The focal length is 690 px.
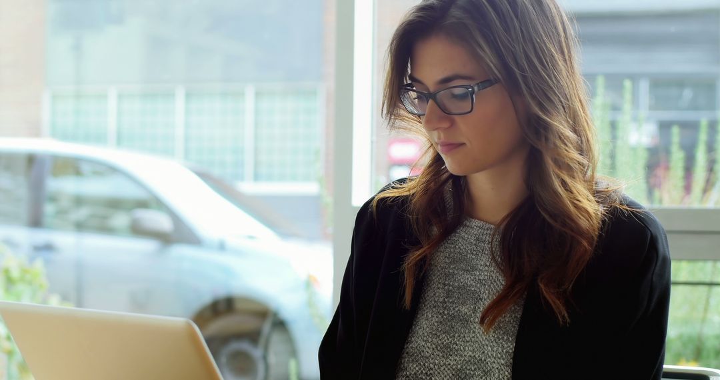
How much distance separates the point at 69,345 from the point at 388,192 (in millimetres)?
742

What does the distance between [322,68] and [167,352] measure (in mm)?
1545

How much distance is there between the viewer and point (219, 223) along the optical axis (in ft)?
8.16

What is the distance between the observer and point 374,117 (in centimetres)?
202

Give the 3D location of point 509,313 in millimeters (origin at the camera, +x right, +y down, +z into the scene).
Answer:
(282, 232, 1297)

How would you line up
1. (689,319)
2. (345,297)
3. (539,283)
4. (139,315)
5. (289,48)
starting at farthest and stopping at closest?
(289,48) → (689,319) → (345,297) → (539,283) → (139,315)

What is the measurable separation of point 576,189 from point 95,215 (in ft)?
6.24

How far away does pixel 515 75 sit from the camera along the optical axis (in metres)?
1.24

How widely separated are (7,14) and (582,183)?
2.29 metres

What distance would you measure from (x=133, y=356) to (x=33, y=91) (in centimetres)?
192

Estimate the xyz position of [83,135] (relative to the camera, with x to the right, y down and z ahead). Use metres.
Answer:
(-1.04, -0.20, 2.59)

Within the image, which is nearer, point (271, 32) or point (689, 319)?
point (689, 319)

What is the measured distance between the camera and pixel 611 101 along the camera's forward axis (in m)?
1.95

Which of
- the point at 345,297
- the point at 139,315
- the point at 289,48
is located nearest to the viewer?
the point at 139,315

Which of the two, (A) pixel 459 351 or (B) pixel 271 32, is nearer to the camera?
(A) pixel 459 351

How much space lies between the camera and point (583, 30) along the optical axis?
196 cm

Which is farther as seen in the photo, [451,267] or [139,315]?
[451,267]

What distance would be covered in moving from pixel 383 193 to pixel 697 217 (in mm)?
833

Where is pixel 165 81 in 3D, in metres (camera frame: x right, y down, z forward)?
(-0.72, -0.40, 2.53)

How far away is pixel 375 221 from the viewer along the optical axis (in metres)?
1.53

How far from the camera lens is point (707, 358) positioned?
1.89 m

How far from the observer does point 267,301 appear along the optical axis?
2490 mm

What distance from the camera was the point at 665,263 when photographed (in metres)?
1.26
